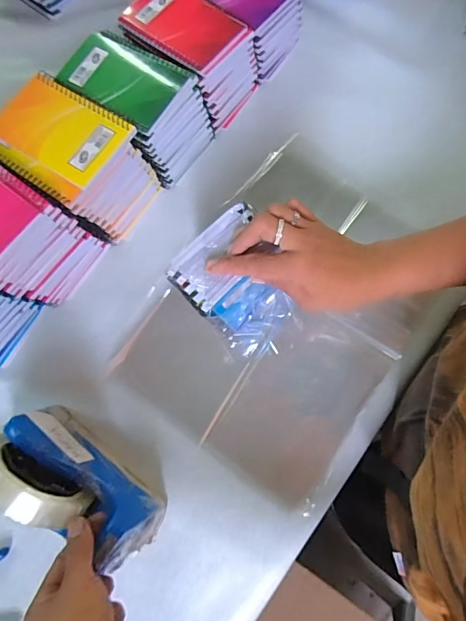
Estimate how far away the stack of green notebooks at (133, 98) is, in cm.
49.7
